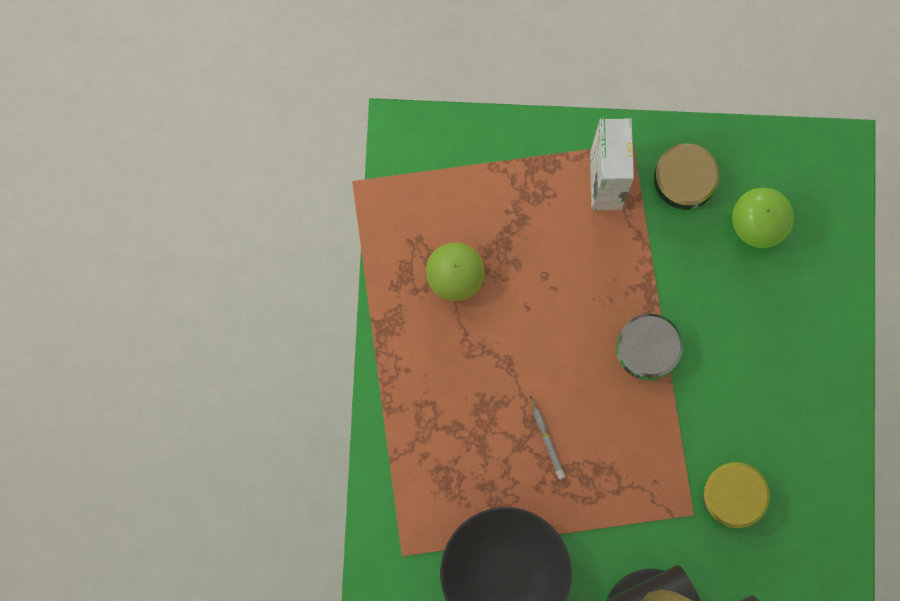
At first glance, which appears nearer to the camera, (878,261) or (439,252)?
(439,252)

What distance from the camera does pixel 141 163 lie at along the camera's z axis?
3.239m

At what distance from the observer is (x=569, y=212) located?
7.897ft

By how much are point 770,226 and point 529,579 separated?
557mm

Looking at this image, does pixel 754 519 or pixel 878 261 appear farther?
pixel 878 261

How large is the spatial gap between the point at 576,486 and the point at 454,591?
21.1cm

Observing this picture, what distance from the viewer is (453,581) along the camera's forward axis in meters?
2.296

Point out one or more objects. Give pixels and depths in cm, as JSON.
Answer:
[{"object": "can", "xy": [686, 176], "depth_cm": 238.2}]

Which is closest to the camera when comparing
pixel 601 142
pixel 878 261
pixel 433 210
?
pixel 601 142

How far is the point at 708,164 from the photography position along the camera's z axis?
2385 millimetres

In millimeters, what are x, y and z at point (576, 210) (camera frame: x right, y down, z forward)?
(170, -122, 2408)

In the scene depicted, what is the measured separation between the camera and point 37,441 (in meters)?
3.148

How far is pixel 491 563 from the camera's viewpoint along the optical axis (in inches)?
91.30

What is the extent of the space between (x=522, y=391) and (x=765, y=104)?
112.2cm

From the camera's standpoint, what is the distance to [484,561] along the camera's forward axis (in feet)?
7.610

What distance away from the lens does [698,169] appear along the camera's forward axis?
2.384 meters

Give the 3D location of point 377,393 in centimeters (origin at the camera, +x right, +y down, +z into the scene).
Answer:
(-9.6, 12.4, 236.5)

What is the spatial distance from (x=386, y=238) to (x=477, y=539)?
42.1 cm
